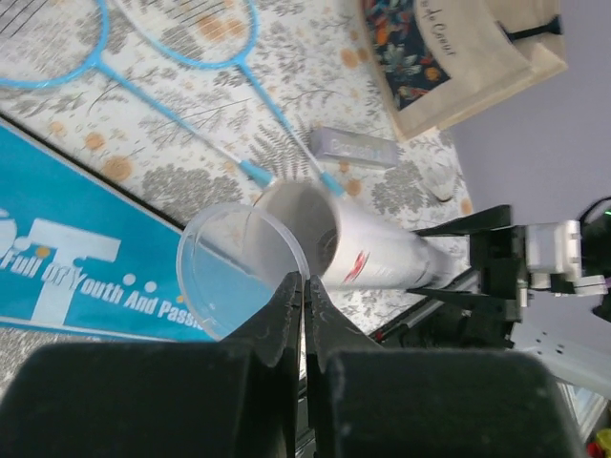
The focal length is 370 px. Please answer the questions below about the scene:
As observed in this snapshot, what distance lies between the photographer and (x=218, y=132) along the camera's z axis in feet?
1.688

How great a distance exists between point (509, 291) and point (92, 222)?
0.439 metres

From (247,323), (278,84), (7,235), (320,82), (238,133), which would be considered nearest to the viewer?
(247,323)

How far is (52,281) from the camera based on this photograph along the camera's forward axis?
37.5cm

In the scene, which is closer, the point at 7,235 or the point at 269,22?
the point at 7,235

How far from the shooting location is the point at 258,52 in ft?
1.862

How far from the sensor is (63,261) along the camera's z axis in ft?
1.258

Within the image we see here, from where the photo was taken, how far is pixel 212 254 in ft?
0.557

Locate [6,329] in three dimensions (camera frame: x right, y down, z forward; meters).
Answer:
(-0.294, 0.095, 0.360)

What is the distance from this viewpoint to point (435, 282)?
445 millimetres

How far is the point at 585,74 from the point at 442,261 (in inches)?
20.30

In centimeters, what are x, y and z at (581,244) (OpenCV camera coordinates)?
(27.1, 1.2, 36.3)

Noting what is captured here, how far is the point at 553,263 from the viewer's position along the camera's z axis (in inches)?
11.82

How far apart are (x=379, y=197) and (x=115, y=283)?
0.454 meters

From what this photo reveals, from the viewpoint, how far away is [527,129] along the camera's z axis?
0.761 metres

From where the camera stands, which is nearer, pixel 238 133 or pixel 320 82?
pixel 238 133

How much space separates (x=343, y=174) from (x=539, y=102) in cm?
44.1

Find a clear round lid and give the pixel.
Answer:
(239, 267)
